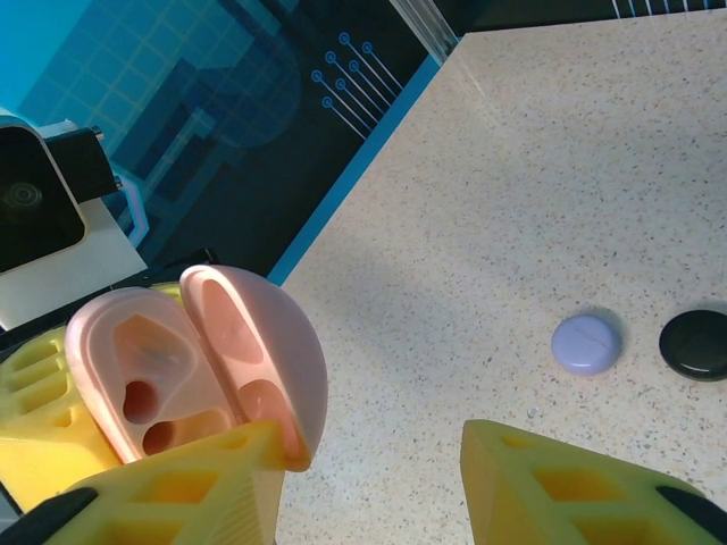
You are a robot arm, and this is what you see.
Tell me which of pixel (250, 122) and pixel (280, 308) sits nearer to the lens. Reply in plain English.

Should be pixel (280, 308).

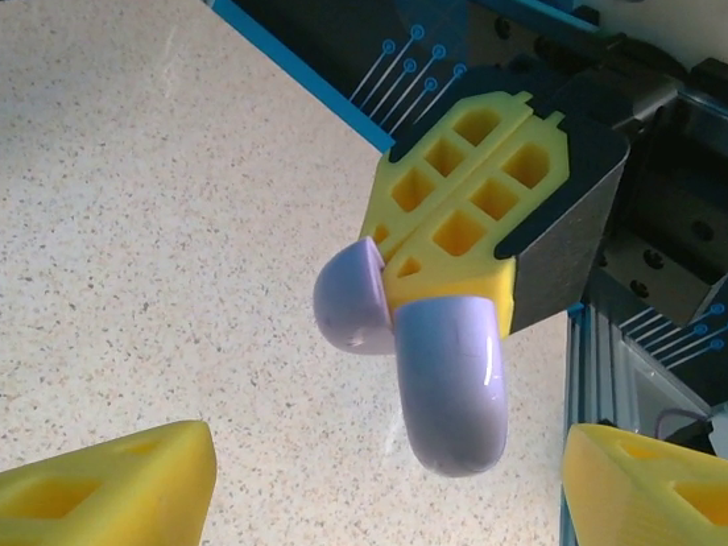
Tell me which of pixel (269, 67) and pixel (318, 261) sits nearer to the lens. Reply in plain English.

Should be pixel (318, 261).

